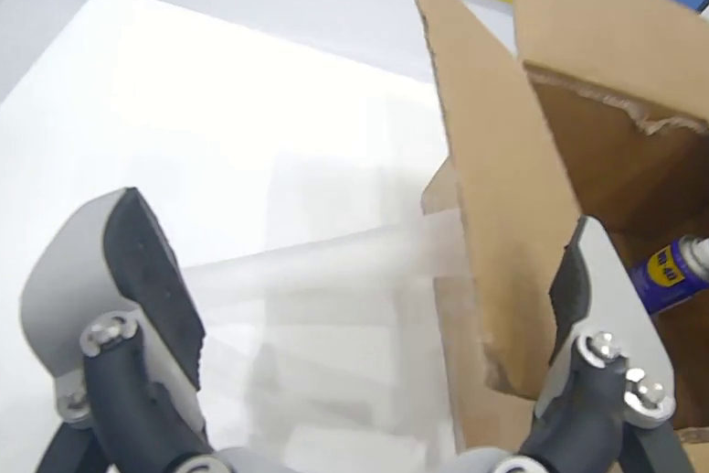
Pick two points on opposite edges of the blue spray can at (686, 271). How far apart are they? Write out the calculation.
True size ≈ 4.3 cm
Edge pixels: (670, 242), (698, 293)
Size in the image = sqrt((698 - 670)^2 + (293 - 242)^2) = 58 px
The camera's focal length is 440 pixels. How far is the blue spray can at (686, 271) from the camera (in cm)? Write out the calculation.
Depth = focal length * true size / size in the image = 440 * 4.3 / 58 = 32.6 cm
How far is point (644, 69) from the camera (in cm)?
33.7
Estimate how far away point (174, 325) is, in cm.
10.1
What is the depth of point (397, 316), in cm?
33.9
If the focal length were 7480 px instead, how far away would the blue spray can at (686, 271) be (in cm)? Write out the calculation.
Depth = focal length * true size / size in the image = 7480 * 4.3 / 58 = 554.6 cm
